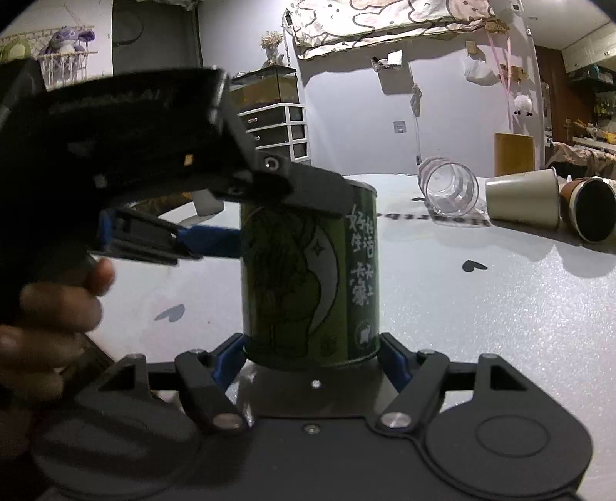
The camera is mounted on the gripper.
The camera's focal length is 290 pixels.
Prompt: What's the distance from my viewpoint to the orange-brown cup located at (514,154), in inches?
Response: 12.2 inches

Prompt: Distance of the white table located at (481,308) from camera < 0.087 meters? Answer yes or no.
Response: No

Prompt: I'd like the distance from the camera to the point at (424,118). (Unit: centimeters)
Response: 105.1 centimeters

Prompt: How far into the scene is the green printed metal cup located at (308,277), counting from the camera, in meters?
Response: 0.114 meters

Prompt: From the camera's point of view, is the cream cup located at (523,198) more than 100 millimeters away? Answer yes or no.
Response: Yes

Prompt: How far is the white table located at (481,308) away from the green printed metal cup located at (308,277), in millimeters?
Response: 141 millimeters

